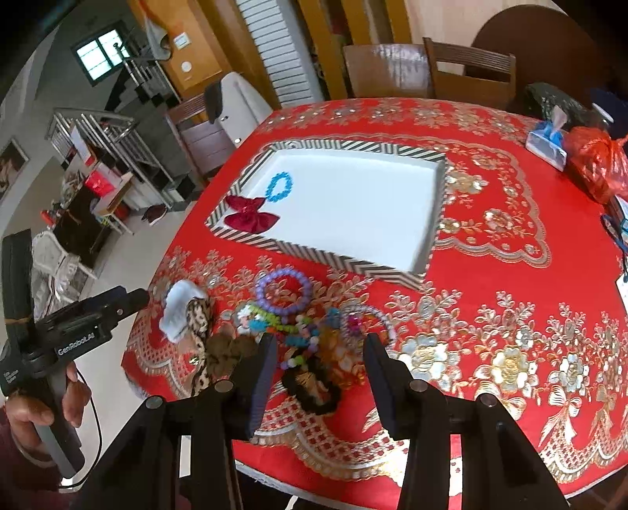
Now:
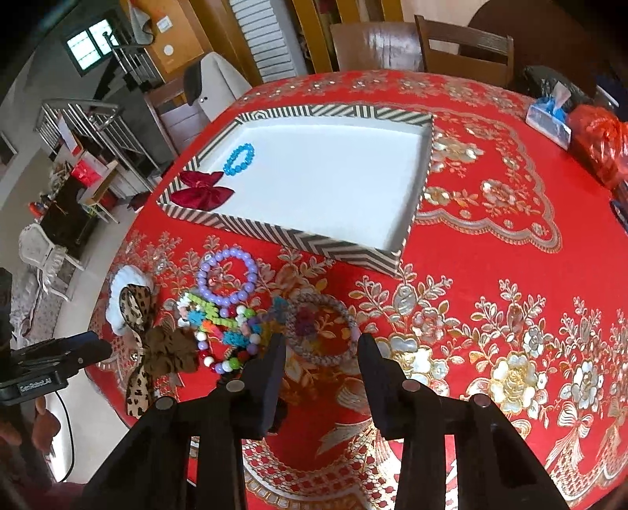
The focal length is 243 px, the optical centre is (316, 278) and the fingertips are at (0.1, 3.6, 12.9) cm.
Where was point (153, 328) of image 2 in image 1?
[212, 335]
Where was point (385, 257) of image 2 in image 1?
[413, 277]
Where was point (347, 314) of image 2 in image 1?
[385, 319]
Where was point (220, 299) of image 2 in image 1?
[280, 310]
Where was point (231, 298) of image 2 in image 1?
[289, 309]
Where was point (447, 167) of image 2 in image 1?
[457, 199]
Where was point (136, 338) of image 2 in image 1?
[197, 344]
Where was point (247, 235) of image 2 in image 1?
[298, 257]
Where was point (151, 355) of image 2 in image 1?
[217, 358]
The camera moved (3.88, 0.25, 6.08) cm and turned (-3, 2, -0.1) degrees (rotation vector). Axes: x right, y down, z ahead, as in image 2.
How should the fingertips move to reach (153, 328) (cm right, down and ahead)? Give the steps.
Same point in image 1: (212, 335)
Lens distortion: too large to triangulate
Depth by eye ~ 20.9 cm
Right of the camera ~ -17.1 cm
Down from the camera ~ 5.2 cm
Offset = (right, down, depth) - fingertips = (-17.1, 5.2, 20.9) - (0.1, 3.6, 12.9) = (-17.2, 1.6, 8.0) cm
Between the fingers? no
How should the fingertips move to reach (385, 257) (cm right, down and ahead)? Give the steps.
Same point in image 1: (413, 277)
Lens distortion: too large to triangulate
Depth by eye ~ 16.7 cm
Right of the camera ~ 4.9 cm
Down from the camera ~ -1.5 cm
Offset = (right, down, depth) - fingertips = (4.9, -1.5, 16.7) - (0.1, 3.6, 12.9) = (4.8, -5.1, 3.8) cm
Between the fingers? no
